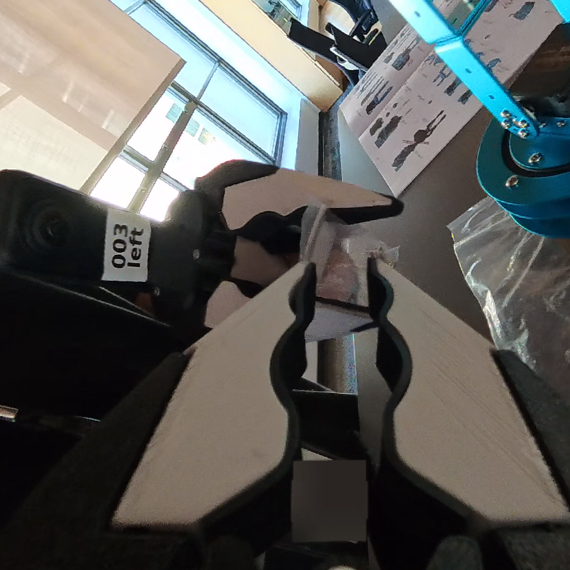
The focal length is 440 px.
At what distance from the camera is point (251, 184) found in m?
0.22

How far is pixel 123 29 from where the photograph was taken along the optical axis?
3413 mm

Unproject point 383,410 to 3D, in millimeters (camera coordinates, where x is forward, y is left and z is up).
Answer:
(313, -75, -94)

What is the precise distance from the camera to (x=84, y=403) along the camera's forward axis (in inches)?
11.16

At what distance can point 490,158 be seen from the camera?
23.7 centimetres

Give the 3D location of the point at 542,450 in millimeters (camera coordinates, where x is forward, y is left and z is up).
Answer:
(66, -43, -27)

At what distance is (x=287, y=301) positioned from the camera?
0.366ft

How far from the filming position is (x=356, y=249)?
0.17 meters

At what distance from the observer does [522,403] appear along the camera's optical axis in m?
0.07

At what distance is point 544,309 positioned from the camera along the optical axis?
0.24 m

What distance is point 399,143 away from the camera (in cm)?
52.1

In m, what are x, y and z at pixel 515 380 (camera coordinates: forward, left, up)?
(0.080, -0.046, -0.019)
